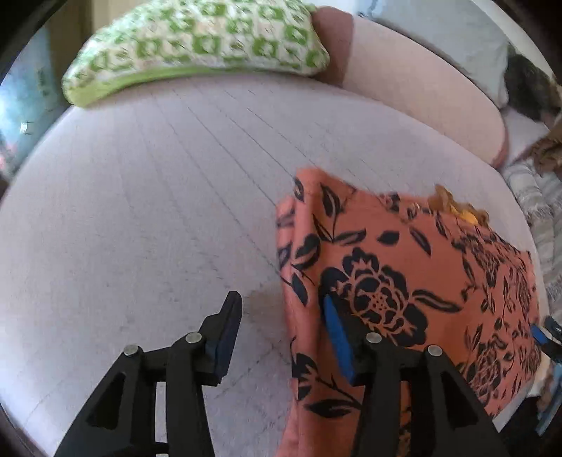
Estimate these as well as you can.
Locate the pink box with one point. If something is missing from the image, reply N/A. N/A
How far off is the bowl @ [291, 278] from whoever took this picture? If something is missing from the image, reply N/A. N/A
